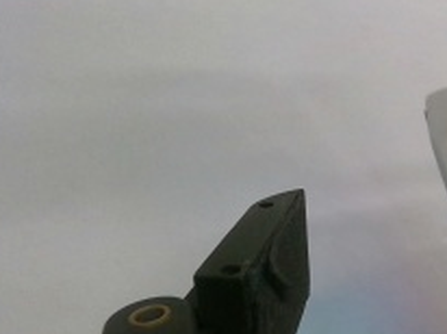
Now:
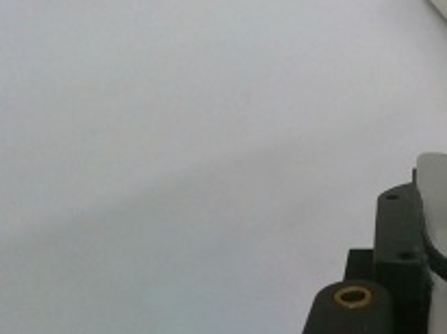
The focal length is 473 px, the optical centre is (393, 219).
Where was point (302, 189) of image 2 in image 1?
[391, 140]
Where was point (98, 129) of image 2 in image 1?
[219, 5]
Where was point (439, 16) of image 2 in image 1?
out of view
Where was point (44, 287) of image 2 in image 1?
[129, 139]
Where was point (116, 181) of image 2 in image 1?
[223, 62]
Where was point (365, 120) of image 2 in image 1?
out of view
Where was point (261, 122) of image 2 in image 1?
[369, 61]
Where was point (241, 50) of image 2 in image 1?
out of view
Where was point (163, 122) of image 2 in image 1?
[281, 24]
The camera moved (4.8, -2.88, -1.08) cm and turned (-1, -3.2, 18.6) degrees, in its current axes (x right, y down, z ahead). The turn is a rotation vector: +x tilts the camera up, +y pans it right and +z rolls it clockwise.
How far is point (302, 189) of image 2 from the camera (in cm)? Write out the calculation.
In image 1: (391, 140)
Lens distortion: small
Without the rotation = (391, 140) rotated by (1, 3.2, -18.6) degrees = (390, 132)
Disparity in x = 390 - 302 = 88 px
Pixels from centre = 390 - 393 = -3 px
Depth = (focal length * move right - pixels from centre * move ahead) / disparity = (473 * 4.8 - (-3) * (-1.08)) / 88 = (2270.4 - 3.24) / 88 = 2267.16 / 88 = 25.8 cm
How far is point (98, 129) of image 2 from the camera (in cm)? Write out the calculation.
In image 1: (219, 5)
Lens distortion: small
Without the rotation = (219, 5) rotated by (1, 3.2, -18.6) degrees = (188, 62)
Disparity in x = 188 - 98 = 90 px
Pixels from centre = 188 - 393 = -205 px
Depth = (focal length * move right - pixels from centre * move ahead) / disparity = (473 * 4.8 - (-205) * (-1.08)) / 90 = (2270.4 - 221.4) / 90 = 2049 / 90 = 22.8 cm
